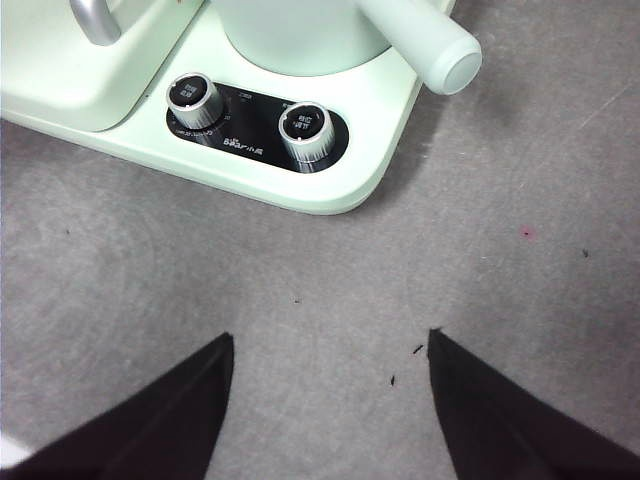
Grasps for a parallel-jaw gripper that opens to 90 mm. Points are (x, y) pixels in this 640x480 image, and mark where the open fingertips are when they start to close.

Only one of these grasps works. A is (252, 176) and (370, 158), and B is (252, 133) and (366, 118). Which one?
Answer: B

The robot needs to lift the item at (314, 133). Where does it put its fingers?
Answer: [[269, 149], [348, 124]]

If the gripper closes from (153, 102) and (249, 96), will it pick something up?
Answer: Yes

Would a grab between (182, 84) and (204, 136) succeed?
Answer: Yes

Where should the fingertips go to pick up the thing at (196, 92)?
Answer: [[164, 126], [233, 88]]

